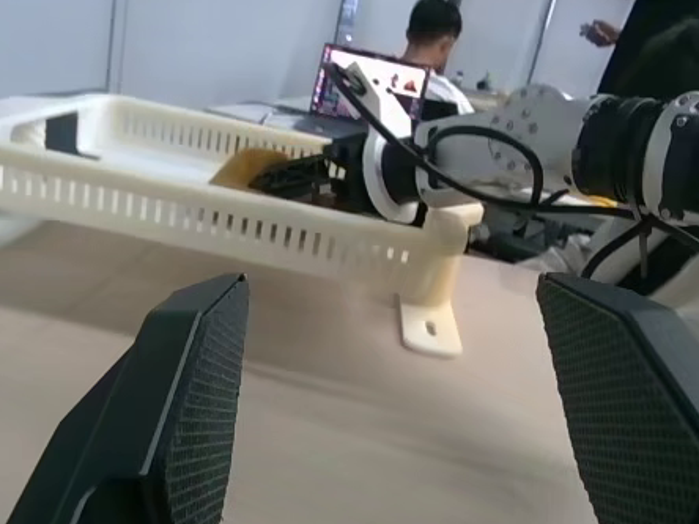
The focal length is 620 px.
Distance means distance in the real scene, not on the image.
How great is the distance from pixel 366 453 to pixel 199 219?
0.566 feet

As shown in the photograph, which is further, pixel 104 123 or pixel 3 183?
pixel 104 123

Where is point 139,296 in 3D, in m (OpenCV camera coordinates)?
(-0.145, 0.024, 0.426)

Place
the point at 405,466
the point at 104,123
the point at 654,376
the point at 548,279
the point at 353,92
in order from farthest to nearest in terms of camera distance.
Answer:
the point at 104,123 > the point at 353,92 > the point at 405,466 > the point at 548,279 > the point at 654,376

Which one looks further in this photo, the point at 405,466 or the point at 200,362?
the point at 405,466

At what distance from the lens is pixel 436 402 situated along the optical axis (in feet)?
1.231

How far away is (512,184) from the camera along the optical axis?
377 mm

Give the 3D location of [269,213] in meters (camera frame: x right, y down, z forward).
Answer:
(-0.048, -0.029, 0.373)

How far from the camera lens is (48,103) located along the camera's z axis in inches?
20.19

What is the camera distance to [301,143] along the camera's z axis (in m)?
0.609

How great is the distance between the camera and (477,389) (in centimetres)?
39.8

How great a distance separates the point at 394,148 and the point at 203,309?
33.8 centimetres

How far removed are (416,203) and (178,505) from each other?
369mm

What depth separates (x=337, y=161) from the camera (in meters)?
0.438

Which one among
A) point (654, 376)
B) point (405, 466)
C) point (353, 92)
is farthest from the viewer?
point (353, 92)

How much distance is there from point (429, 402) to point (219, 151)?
0.348 m

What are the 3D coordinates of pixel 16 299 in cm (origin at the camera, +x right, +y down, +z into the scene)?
(-21.1, 2.4, 38.9)

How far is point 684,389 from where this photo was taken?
0.067 m

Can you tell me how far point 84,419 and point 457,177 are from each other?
0.346 metres

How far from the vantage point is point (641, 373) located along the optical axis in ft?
0.236

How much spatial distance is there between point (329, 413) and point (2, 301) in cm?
21.8

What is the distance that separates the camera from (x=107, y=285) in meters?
0.431

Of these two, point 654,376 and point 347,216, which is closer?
point 654,376
